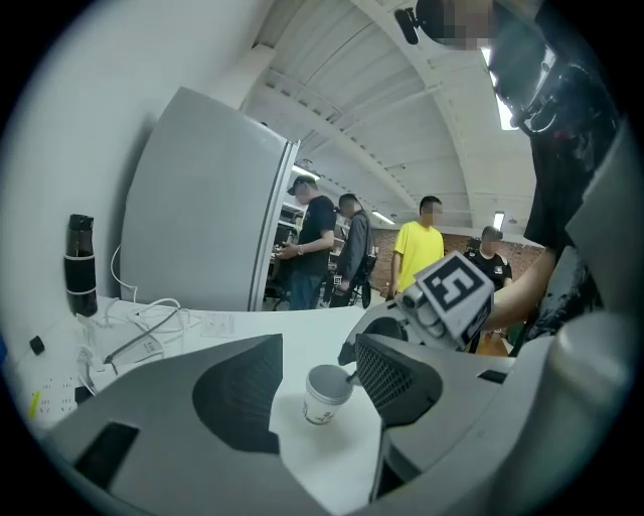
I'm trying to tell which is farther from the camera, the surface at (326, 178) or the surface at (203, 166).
The farther one is the surface at (326, 178).
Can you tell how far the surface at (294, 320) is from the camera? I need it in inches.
The camera is 22.1 inches from the surface at (294, 320).
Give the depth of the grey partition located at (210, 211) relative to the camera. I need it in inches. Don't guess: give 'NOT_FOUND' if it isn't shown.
About 17.7 inches.
